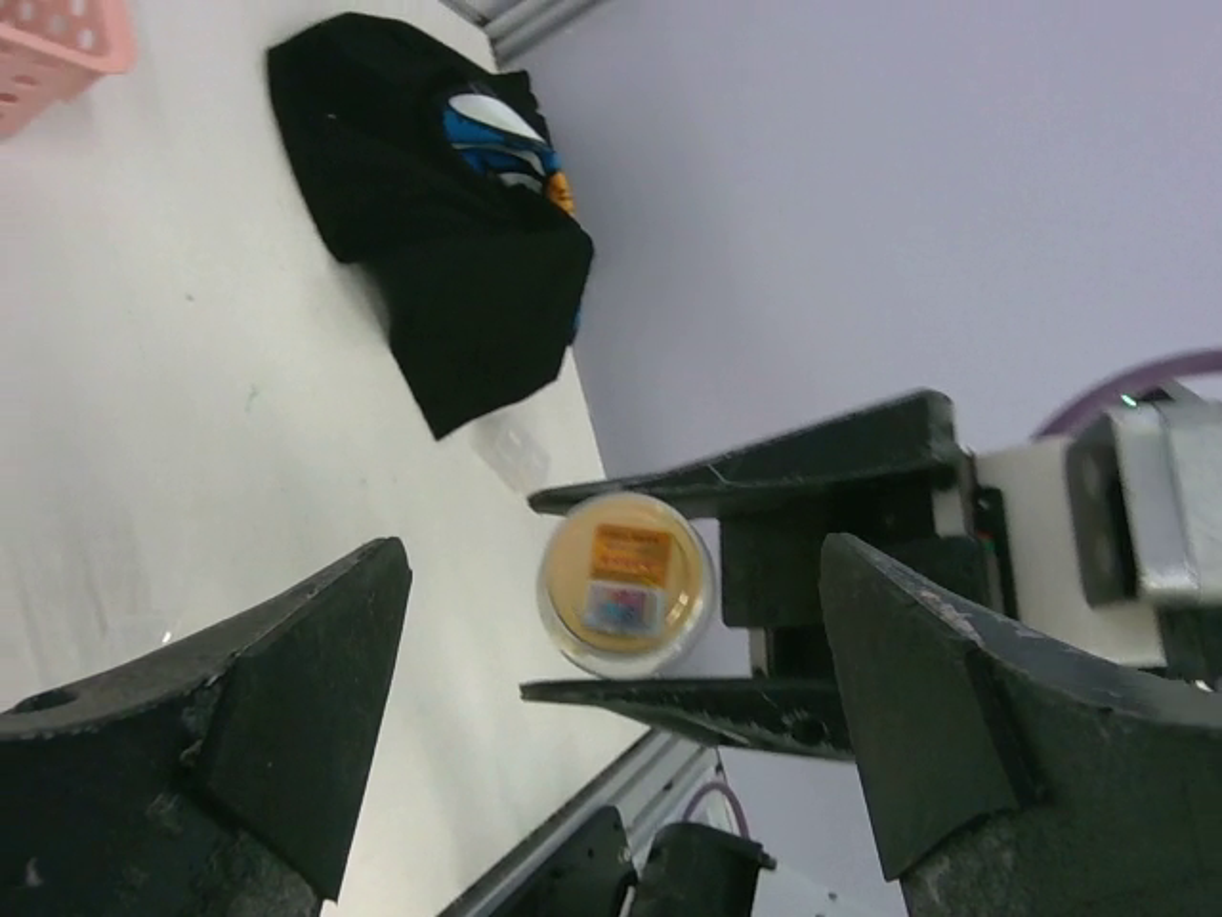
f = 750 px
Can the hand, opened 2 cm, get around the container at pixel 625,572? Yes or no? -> No.
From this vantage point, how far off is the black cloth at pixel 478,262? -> 51.2 cm.
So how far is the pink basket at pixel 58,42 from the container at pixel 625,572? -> 32.9 cm.
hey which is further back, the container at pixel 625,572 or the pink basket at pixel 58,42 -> The pink basket.
